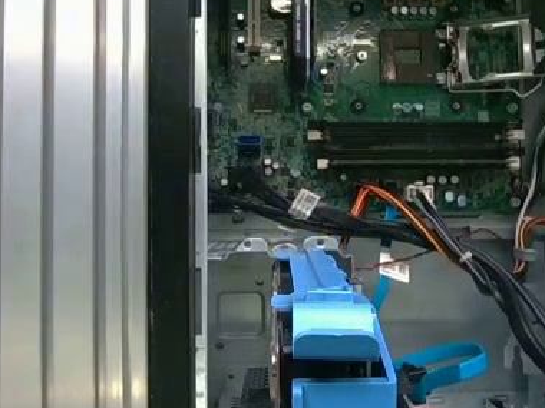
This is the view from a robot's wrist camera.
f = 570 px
When you look at this picture and think about how far things are from the camera, which would you say is nearer, pixel (164, 239) or the slatted table seen at (30, 185)?
A) the slatted table seen at (30, 185)
B) pixel (164, 239)
Answer: B)
Verify: pixel (88, 129) has smaller depth from the camera than pixel (300, 340).
A) No
B) Yes
Answer: A)
What depth would a depth sensor at the camera report for pixel (350, 6)?
A) 14.4 cm
B) 42.5 cm
C) 8.4 cm
D) 24.7 cm
Answer: B)
Is it pixel (332, 287) or pixel (281, 46) that's farther from the camera?
A) pixel (332, 287)
B) pixel (281, 46)
Answer: B)
How far away from the viewer does pixel (188, 252) sit?
A) 12.5 cm
B) 26.6 cm
Answer: B)
